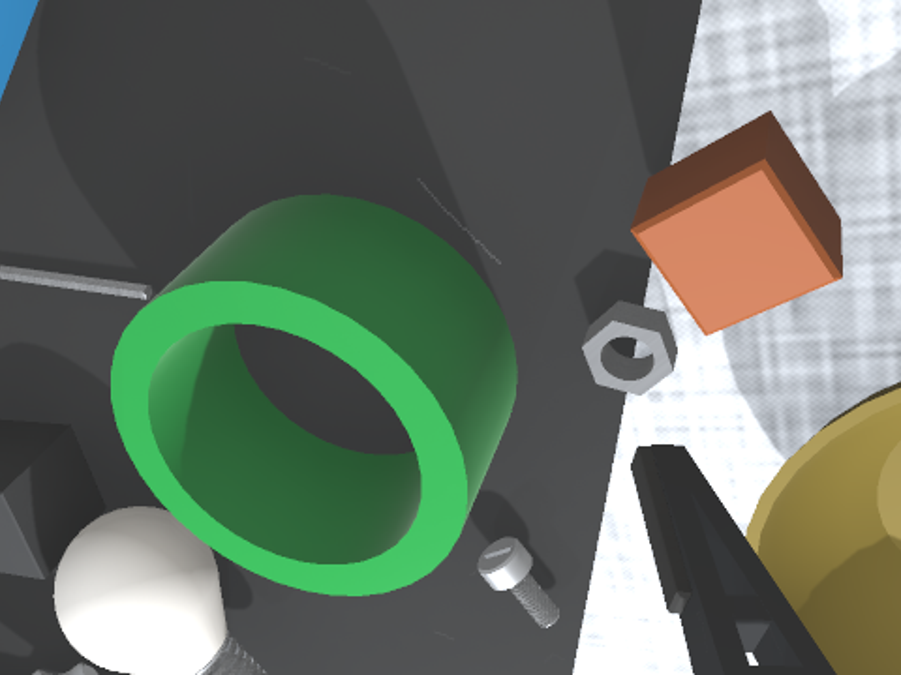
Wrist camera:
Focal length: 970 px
Check whether the driver bit located at (76, 282) sits less than 0.1 m away from the jaw tips. Answer: no
Relative to the TCP, is the block located at (14, 495) off to the right? Answer: no
How far forward along the gripper's pointing direction does the nut located at (624, 366) sit relative to the gripper's fingertips, in m? Digits only. Answer: 0.081
Estimate how far the bulb sits to the left or right of the gripper tips. Give it in m. Answer: 0.054 left
Is the nut located at (624, 366) on the left or right of the gripper as seen in the photo? Answer: right
How far is the bolt laterally from where the fingertips are, in m? Answer: 0.060 right
How far is the spot at pixel (171, 482) laterally from where the fingertips are, in m? Answer: 0.038 left
